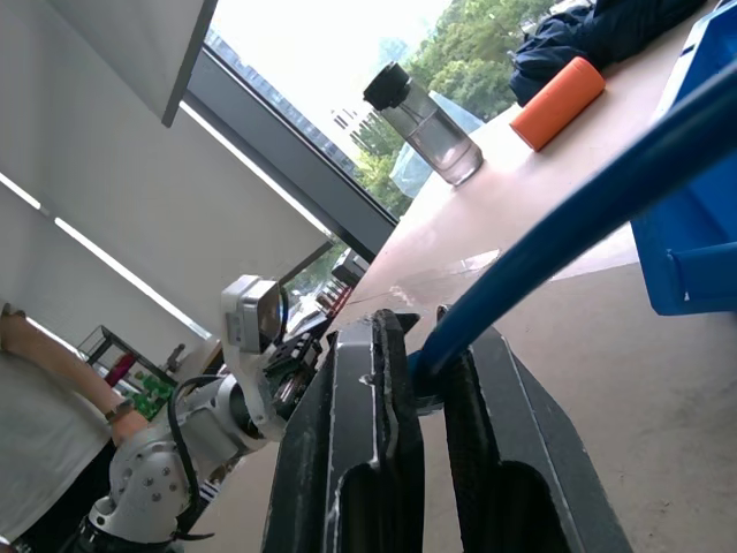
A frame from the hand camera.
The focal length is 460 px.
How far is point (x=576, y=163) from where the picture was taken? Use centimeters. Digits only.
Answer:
46.8
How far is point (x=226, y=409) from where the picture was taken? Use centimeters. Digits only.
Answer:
35.7
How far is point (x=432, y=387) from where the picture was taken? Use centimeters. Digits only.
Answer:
7.9
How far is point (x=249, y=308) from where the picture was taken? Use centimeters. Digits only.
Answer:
32.0
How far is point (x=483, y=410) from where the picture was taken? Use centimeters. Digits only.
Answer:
6.5
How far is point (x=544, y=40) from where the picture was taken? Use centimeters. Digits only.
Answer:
57.8
